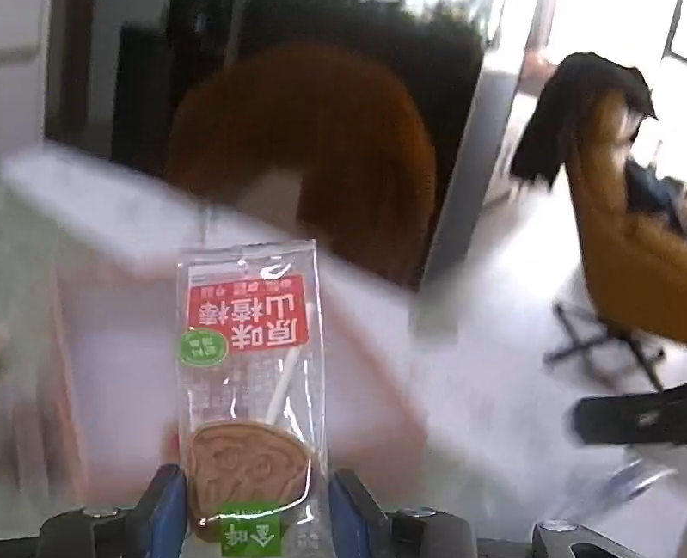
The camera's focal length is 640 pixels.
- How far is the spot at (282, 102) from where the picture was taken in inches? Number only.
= 45
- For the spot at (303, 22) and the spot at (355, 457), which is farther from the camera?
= spot at (303, 22)
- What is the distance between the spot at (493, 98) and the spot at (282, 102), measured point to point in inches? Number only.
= 49
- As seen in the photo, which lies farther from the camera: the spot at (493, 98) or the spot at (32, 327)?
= spot at (493, 98)
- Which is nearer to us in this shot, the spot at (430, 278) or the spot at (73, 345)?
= spot at (73, 345)
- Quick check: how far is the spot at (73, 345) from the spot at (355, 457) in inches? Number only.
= 9
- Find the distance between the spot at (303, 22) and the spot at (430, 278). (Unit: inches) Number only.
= 41
